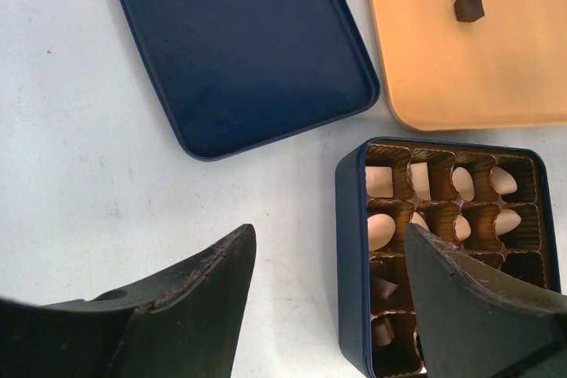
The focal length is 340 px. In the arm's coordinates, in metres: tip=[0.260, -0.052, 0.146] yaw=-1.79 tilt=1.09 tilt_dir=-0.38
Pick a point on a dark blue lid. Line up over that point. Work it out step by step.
Dark blue lid: pixel (259, 63)
Where the gripper would land: (282, 240)
Gap right in the picture: about -0.025 m
Gap up in the picture: about 0.153 m
Picture right, in the arm's axes = (cos(yaw), sin(yaw)) = (cos(-1.79), sin(-1.79)) = (-0.217, -0.976)
Picture up, in the arm's axes = (-sin(yaw), cos(yaw)) = (0.976, -0.217)
Move = gap right * picture right + gap up * picture up = -0.025 * (-0.217, -0.976) + 0.153 * (0.976, -0.217) = (0.155, -0.009) m
Target = tip + move = (0.260, -0.052) + (0.155, -0.009) = (0.415, -0.061) m
Distance to move = sqrt(0.155^2 + (-0.009)^2) = 0.155 m
Lined up already (within 0.02 m)? 0.155 >= 0.02, so no
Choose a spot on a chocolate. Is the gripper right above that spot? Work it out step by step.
Chocolate: pixel (468, 17)
Where the gripper would land: (282, 240)
Gap right in the picture: about 0.195 m
Gap up in the picture: about 0.242 m
Picture right, in the arm's axes = (cos(yaw), sin(yaw)) = (cos(-1.79), sin(-1.79)) = (-0.217, -0.976)
Picture up, in the arm's axes = (-sin(yaw), cos(yaw)) = (0.976, -0.217)
Move = gap right * picture right + gap up * picture up = 0.195 * (-0.217, -0.976) + 0.242 * (0.976, -0.217) = (0.194, -0.243) m
Target = tip + move = (0.260, -0.052) + (0.194, -0.243) = (0.454, -0.295) m
Distance to move = sqrt(0.194^2 + (-0.243)^2) = 0.311 m
Lined up (within 0.02 m)? 0.311 >= 0.02, so no
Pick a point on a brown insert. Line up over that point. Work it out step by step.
Brown insert: pixel (395, 360)
Where the gripper would land: (282, 240)
Gap right in the picture: about 0.089 m
Gap up in the picture: about -0.094 m
Picture right, in the arm's axes = (cos(yaw), sin(yaw)) = (cos(-1.79), sin(-1.79)) = (-0.217, -0.976)
Picture up, in the arm's axes = (-sin(yaw), cos(yaw)) = (0.976, -0.217)
Move = gap right * picture right + gap up * picture up = 0.089 * (-0.217, -0.976) + (-0.094) * (0.976, -0.217) = (-0.111, -0.066) m
Target = tip + move = (0.260, -0.052) + (-0.111, -0.066) = (0.149, -0.118) m
Distance to move = sqrt((-0.111)^2 + (-0.066)^2) = 0.129 m
Lined up already (within 0.02 m)? 0.129 >= 0.02, so no
